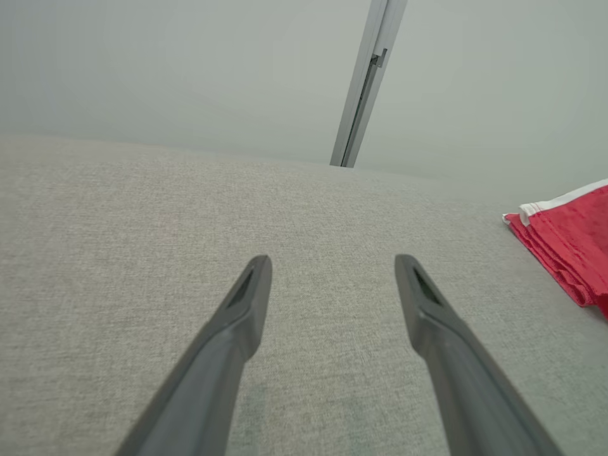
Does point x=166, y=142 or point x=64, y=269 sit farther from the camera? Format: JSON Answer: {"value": "point x=166, y=142"}
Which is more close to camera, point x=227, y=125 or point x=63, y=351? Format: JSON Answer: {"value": "point x=63, y=351"}
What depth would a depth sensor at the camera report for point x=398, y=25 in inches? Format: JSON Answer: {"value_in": 23.9}
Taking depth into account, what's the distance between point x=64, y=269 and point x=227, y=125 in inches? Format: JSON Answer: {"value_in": 20.5}
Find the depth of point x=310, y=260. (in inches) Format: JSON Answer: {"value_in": 8.9}
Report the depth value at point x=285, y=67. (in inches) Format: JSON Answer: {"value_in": 24.0}
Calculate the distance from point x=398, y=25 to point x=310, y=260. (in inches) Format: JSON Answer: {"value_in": 23.6}
